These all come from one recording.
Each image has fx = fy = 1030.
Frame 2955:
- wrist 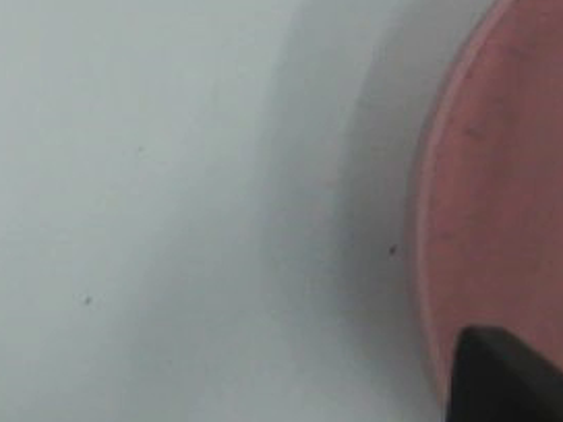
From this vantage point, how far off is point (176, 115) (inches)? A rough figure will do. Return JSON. {"estimate_in": 10}
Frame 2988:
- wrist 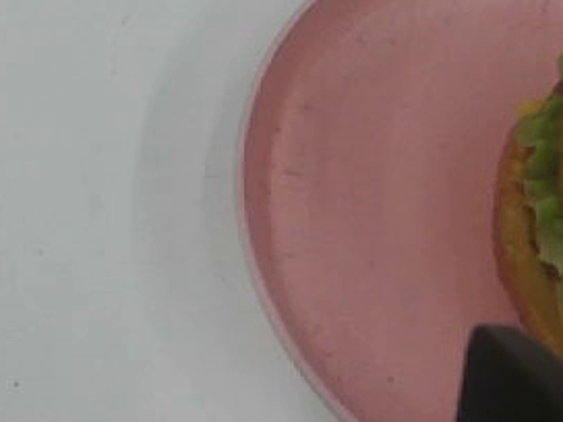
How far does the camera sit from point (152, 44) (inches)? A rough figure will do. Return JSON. {"estimate_in": 14}
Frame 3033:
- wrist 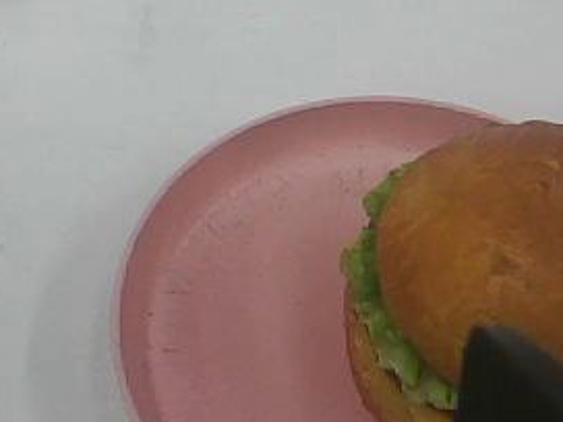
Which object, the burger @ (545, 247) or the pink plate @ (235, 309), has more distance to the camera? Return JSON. {"estimate": "pink plate"}
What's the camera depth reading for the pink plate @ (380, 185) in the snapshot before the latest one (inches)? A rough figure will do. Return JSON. {"estimate_in": 13}
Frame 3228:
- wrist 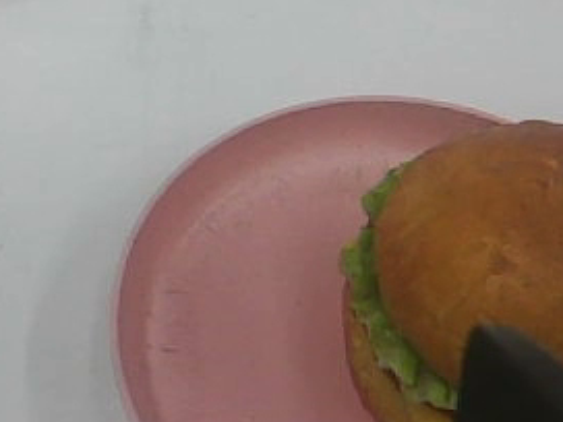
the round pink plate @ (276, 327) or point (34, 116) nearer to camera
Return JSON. {"estimate": "round pink plate @ (276, 327)"}
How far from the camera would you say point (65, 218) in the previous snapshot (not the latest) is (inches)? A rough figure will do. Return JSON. {"estimate_in": 17}
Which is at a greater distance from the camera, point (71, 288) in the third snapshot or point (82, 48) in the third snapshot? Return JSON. {"estimate": "point (82, 48) in the third snapshot"}
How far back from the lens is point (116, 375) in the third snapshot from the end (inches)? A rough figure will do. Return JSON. {"estimate_in": 13}
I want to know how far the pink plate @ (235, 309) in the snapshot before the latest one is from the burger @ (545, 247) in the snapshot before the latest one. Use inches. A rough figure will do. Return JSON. {"estimate_in": 5}
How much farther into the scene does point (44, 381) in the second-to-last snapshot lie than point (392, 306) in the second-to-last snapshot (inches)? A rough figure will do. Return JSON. {"estimate_in": 3}
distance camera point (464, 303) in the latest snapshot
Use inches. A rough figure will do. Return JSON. {"estimate_in": 11}
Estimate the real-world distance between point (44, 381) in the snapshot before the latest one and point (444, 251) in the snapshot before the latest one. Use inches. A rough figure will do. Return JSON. {"estimate_in": 6}
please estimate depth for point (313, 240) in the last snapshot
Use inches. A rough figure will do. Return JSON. {"estimate_in": 16}
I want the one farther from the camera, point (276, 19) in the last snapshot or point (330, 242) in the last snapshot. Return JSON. {"estimate": "point (276, 19) in the last snapshot"}
